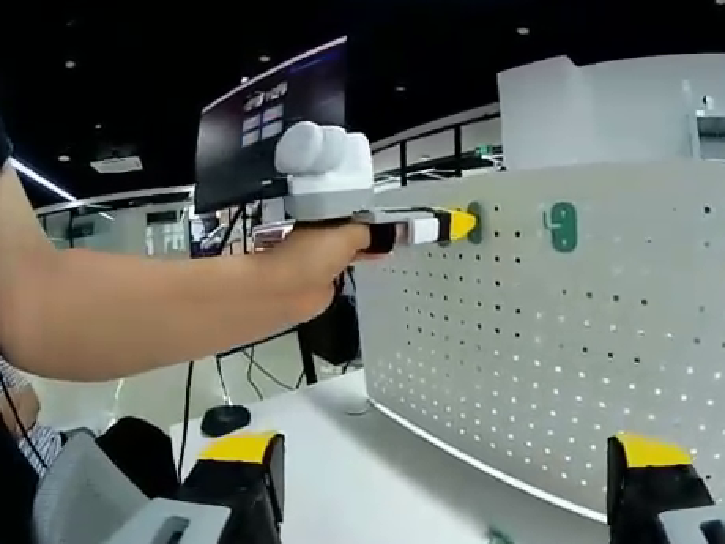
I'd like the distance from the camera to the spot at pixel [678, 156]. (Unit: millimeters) Depth: 1516 millimeters.
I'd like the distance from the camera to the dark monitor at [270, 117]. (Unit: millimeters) Depth: 751 millimeters.
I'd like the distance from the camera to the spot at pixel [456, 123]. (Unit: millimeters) Depth: 3834 millimeters.
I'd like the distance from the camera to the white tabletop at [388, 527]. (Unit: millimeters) Depth: 293 millimeters.
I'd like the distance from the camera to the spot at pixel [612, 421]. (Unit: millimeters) Depth: 218 millimeters.
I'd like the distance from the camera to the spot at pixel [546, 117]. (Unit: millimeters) Depth: 2361 millimeters.
